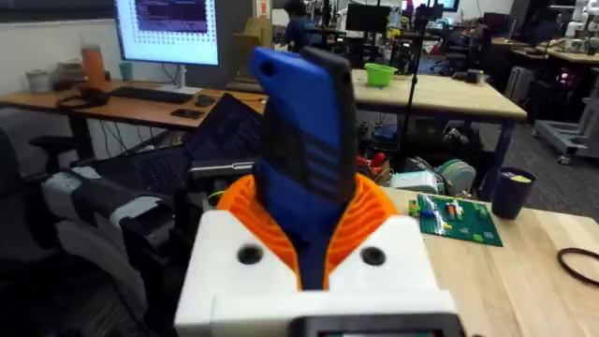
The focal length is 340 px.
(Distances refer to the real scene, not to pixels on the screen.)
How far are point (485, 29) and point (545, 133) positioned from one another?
1.985 metres

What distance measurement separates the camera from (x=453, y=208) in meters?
0.800

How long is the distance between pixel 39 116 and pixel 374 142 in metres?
2.228

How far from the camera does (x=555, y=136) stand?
3.385m

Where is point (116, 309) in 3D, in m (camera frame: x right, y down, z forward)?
(-0.846, 0.660, 1.545)

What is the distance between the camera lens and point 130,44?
1808 millimetres

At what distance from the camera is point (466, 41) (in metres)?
5.048

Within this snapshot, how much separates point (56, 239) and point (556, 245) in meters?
0.891

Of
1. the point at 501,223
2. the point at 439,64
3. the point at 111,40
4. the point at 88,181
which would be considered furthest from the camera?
the point at 439,64

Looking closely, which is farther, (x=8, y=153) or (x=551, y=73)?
(x=551, y=73)

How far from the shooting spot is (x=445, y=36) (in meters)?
5.180

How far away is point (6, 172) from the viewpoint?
137.5 centimetres

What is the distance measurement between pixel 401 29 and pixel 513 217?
4.273 metres

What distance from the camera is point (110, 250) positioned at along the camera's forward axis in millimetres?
422

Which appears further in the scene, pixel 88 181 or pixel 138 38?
pixel 138 38

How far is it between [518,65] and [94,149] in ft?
16.661

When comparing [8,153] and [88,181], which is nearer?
[88,181]

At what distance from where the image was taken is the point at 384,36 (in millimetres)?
4050

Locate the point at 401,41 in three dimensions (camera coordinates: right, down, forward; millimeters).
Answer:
(1108, -1391, 3894)

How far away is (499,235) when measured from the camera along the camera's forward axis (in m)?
0.716

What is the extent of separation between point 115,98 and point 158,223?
1.743 meters

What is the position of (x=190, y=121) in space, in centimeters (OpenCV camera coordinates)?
(-51.9, -19.5, 157.2)

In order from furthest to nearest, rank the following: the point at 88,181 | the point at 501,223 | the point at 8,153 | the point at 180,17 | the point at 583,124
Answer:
the point at 583,124
the point at 180,17
the point at 8,153
the point at 501,223
the point at 88,181
